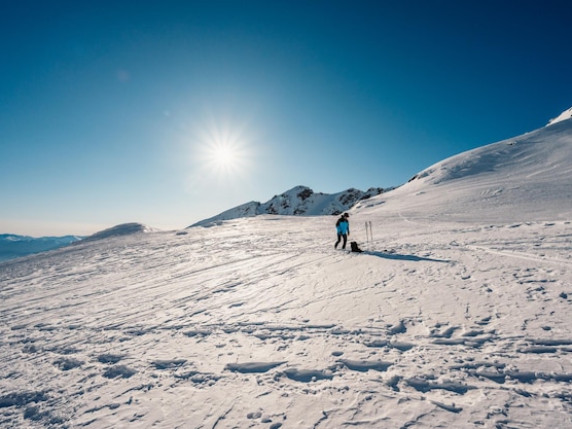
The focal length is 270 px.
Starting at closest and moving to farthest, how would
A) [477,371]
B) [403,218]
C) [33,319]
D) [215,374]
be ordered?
[477,371], [215,374], [33,319], [403,218]

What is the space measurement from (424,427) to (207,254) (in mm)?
15907

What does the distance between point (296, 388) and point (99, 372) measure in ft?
12.5

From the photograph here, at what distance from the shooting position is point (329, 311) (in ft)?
21.9

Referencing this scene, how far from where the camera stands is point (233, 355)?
16.8 feet

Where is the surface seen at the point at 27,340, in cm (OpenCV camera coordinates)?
(-656, 321, 731)

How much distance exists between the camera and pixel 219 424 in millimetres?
3532

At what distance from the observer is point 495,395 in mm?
3345

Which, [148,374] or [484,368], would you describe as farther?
[148,374]

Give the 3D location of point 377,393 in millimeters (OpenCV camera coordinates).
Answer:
(1255, 2455, 3678)

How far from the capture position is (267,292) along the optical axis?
8708 millimetres

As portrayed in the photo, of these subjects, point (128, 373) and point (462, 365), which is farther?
point (128, 373)

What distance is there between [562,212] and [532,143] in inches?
1723

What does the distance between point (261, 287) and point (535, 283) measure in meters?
7.82

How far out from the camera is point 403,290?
7.56 metres

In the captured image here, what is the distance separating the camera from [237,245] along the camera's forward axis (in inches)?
805

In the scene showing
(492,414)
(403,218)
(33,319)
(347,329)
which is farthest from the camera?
(403,218)

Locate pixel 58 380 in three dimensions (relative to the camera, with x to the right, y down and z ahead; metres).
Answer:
(-4.09, 3.00, 5.15)

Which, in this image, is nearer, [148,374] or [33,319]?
[148,374]

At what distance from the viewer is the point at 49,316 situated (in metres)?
9.00

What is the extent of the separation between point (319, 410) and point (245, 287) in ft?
20.8

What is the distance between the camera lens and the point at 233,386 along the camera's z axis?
4.27m

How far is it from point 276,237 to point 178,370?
18642 millimetres
